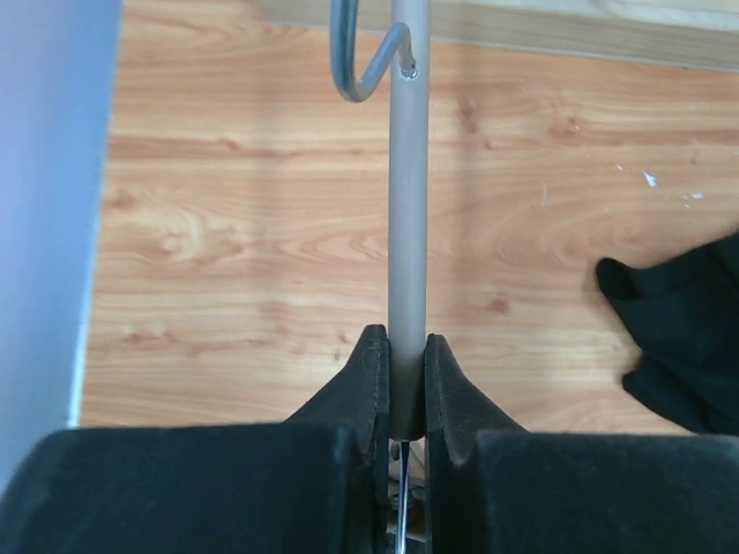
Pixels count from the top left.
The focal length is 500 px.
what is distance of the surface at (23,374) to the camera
roughly 16.7 in

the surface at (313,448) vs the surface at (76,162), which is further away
the surface at (76,162)

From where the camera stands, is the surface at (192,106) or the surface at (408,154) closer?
the surface at (408,154)

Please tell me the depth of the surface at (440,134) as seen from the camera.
roughly 17.1 in

